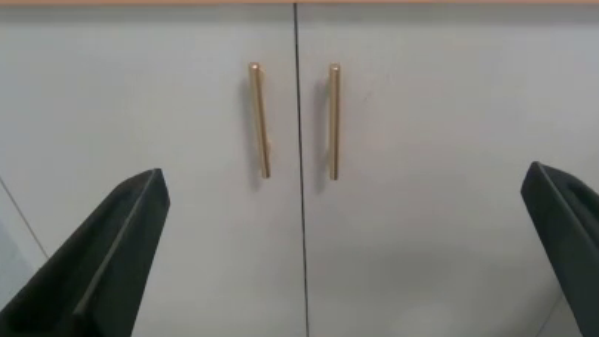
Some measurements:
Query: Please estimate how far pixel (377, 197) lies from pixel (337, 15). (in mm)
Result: 248
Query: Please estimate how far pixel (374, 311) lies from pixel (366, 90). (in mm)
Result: 422
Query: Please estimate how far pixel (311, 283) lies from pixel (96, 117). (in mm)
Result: 386
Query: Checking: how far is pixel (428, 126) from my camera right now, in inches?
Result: 20.9
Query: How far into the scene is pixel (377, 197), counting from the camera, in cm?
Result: 61.0
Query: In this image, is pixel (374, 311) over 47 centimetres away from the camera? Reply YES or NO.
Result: YES
